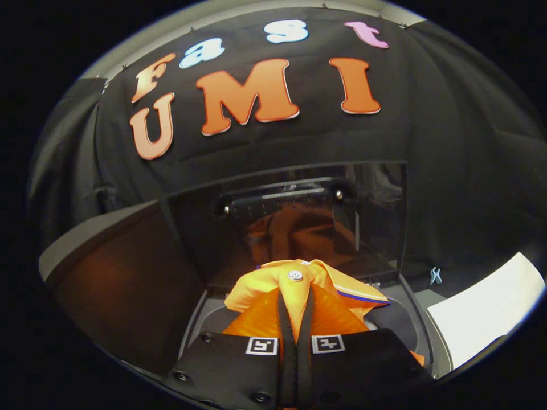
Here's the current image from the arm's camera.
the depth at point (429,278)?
77.0 centimeters
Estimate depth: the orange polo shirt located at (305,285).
12.8 centimeters
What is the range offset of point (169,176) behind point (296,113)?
15.8 centimeters
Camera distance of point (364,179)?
25.5 centimeters
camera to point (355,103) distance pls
52.7 centimeters
